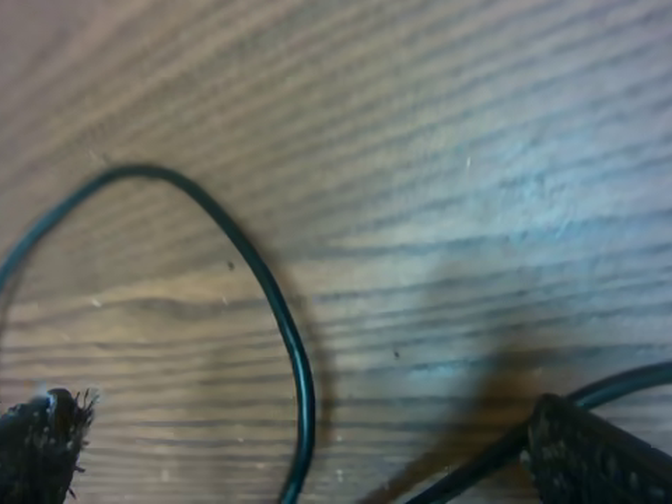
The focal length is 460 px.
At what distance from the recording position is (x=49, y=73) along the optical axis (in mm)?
190

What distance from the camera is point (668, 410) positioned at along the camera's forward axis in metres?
0.10

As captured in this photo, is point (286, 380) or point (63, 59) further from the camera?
point (63, 59)

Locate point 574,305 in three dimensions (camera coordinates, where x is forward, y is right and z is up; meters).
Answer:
(0.113, 0.058, -0.013)

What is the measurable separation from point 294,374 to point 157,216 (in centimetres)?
7.6

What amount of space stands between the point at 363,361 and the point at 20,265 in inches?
5.83

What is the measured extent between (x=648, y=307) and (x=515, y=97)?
0.06 meters

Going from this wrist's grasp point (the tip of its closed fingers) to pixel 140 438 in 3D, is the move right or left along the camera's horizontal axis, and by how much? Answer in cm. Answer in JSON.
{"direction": "left", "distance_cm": 5.9}

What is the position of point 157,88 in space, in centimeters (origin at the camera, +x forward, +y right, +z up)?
(16.7, -6.7, 6.2)

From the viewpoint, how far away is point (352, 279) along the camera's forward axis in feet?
0.43

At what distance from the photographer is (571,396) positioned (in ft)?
0.36

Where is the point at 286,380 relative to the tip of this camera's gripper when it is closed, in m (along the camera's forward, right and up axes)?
(0.039, -0.009, -0.003)

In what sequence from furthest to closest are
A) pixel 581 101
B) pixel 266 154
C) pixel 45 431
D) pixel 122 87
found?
pixel 122 87
pixel 266 154
pixel 581 101
pixel 45 431

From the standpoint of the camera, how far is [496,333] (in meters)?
0.12

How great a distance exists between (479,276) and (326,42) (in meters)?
0.09

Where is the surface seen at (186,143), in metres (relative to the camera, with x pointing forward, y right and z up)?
(0.159, -0.053, 0.039)

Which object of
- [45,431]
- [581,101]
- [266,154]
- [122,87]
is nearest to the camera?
[45,431]

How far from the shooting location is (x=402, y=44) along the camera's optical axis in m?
0.14

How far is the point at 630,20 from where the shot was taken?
0.388 ft

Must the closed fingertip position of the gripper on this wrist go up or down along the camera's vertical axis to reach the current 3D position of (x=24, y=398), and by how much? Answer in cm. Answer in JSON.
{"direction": "down", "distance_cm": 2.1}

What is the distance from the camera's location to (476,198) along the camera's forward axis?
0.12 metres

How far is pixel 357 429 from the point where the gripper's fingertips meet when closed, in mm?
35

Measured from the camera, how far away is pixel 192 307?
14.7cm

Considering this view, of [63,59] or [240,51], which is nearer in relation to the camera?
[240,51]

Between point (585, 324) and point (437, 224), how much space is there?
4.3 centimetres

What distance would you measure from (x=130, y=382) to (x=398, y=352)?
0.09m

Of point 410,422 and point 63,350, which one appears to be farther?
point 63,350
